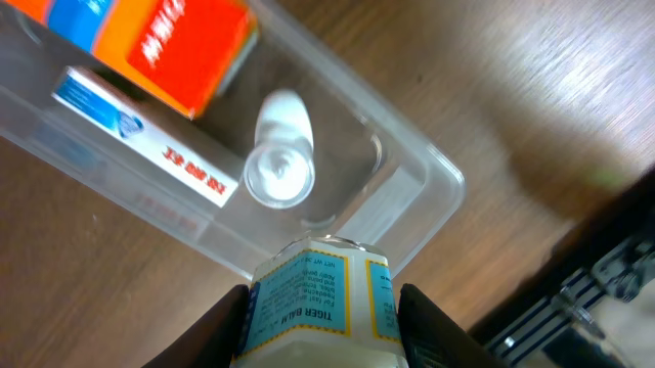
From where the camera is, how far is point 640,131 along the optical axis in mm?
306

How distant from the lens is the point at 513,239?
33.1 cm

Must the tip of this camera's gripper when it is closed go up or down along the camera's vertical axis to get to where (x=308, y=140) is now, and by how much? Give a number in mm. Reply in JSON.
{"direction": "up", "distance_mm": 57}

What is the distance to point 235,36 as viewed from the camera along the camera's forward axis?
17.4cm

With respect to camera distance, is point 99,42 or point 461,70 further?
point 461,70

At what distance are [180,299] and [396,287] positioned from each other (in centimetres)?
21.2

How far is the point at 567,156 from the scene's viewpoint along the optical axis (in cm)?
30.7

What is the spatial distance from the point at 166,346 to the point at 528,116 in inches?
16.10

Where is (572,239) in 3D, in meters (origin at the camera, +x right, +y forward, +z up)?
(0.250, 0.338, -0.056)

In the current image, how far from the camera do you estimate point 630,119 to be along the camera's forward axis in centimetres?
30.1

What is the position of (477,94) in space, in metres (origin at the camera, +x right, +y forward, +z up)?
(0.125, 0.279, 0.076)

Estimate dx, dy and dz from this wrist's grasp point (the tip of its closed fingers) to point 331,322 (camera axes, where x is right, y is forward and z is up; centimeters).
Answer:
(0.1, -2.6, 0.5)

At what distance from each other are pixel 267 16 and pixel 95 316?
31.6 centimetres

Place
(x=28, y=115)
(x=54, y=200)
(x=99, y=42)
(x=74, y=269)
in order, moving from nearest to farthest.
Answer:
(x=99, y=42)
(x=28, y=115)
(x=54, y=200)
(x=74, y=269)

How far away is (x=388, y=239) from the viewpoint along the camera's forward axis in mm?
234

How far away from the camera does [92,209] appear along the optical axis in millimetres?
281

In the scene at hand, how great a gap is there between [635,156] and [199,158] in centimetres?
39.1

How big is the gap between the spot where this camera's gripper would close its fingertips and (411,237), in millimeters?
136

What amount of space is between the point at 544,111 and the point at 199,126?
0.970 ft

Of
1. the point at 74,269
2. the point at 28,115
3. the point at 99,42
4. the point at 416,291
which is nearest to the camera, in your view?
the point at 416,291

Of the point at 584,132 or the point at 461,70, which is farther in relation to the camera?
the point at 584,132

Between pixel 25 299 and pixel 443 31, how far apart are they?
1.440 feet

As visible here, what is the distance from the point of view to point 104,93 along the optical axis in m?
0.203

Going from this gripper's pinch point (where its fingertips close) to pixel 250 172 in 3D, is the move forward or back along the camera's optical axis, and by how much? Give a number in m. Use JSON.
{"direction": "forward", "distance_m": 0.046}

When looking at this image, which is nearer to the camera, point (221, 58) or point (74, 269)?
point (221, 58)

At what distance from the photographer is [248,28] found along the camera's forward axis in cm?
17.7

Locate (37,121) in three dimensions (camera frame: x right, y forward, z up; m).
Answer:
(-0.224, 0.252, 0.049)
